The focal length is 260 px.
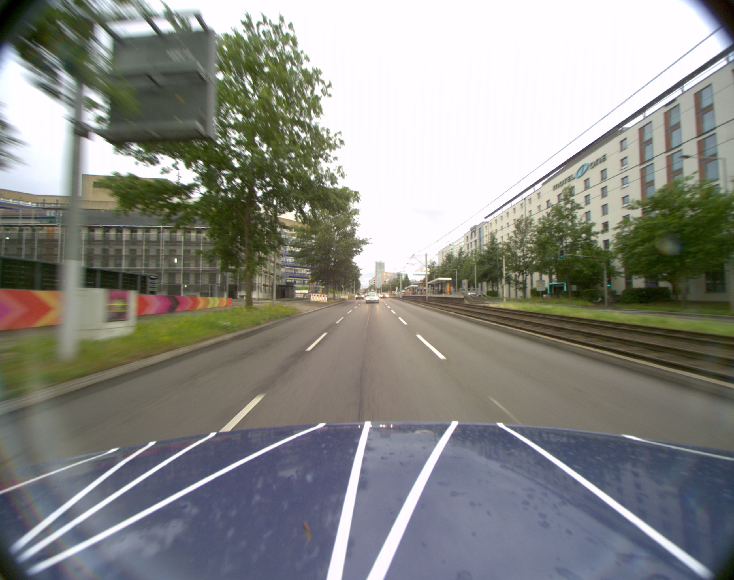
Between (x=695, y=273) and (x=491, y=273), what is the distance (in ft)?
95.3

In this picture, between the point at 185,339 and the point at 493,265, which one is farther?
the point at 493,265

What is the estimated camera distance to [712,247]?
57.3 ft

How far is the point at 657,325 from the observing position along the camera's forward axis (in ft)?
35.2

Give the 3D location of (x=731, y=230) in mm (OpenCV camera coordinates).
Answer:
(22637, -3912, 16080)

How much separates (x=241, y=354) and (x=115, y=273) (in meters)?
18.6

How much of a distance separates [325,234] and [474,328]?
1290 inches

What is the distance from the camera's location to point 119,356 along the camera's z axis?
18.4ft

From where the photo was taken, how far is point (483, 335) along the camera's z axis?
8887mm

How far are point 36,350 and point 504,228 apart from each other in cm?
7618

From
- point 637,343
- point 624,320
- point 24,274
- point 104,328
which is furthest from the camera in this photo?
point 24,274

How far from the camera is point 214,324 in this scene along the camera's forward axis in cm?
952

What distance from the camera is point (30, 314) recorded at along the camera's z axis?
29.6 ft

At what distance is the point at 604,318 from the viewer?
13.3 metres

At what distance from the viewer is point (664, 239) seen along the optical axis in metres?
19.5

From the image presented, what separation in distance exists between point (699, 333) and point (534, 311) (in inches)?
372

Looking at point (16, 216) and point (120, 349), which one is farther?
point (16, 216)

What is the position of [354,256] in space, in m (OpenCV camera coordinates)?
(-2.11, -5.74, 40.23)

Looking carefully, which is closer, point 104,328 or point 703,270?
point 104,328

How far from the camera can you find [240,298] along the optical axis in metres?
37.0

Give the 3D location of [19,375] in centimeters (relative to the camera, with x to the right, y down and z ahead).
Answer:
(-629, 148, 464)

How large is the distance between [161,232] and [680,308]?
207ft

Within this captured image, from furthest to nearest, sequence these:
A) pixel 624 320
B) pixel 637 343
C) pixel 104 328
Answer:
pixel 624 320 > pixel 637 343 > pixel 104 328
